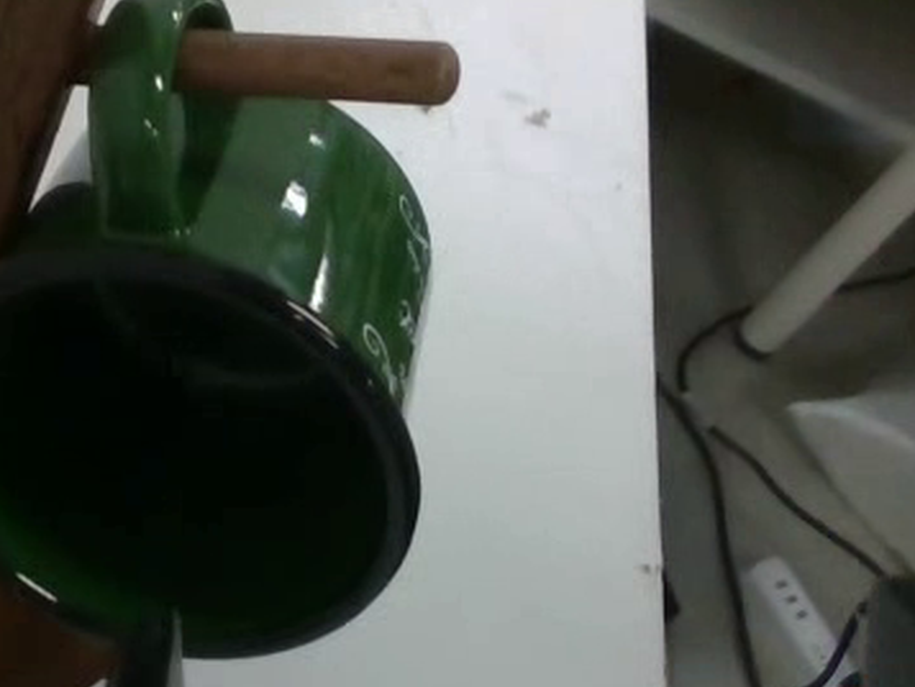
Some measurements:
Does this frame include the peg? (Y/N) Y
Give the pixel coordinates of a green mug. x=190, y=462
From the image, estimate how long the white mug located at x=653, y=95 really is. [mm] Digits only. Not in view
